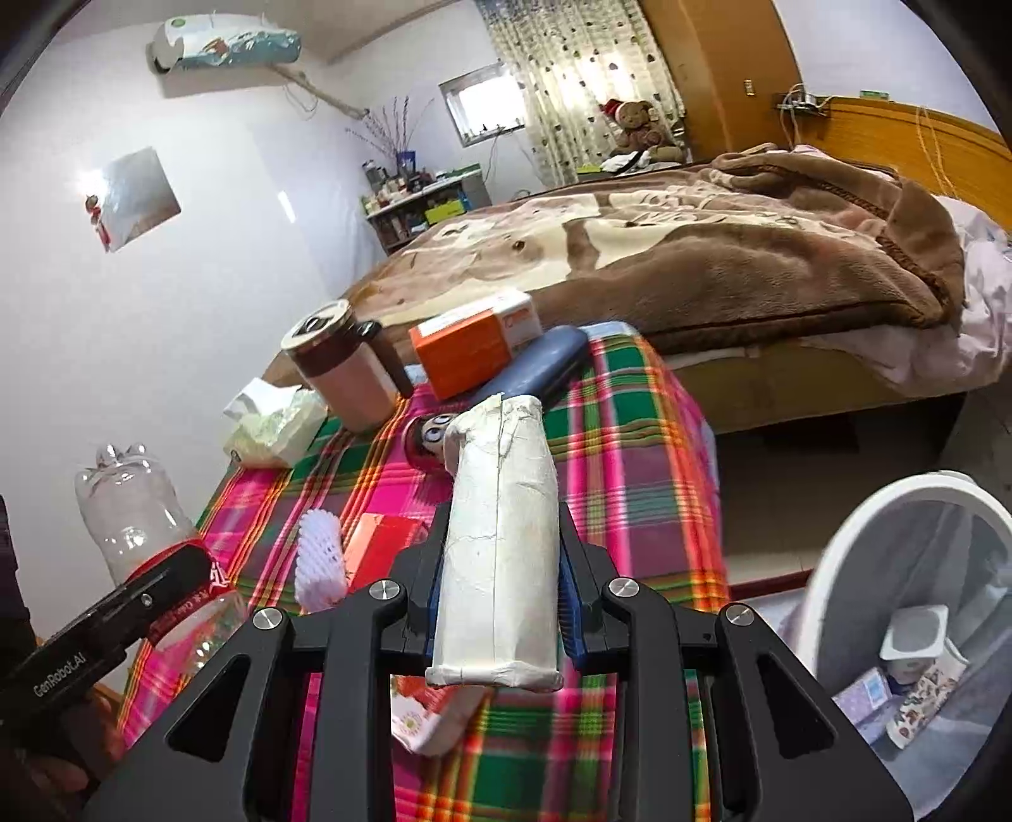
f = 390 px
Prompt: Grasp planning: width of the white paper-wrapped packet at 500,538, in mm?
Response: Best guess: 28 millimeters.

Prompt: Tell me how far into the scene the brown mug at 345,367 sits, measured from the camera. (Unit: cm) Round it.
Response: The depth is 37 centimeters.

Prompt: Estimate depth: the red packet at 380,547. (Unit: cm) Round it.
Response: Maybe 26 centimeters.

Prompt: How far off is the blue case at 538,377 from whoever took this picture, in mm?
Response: About 345 millimeters.

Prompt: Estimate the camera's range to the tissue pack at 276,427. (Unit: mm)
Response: Roughly 410 millimeters.

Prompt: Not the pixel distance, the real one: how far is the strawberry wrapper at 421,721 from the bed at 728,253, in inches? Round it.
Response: Around 26 inches, point to point.

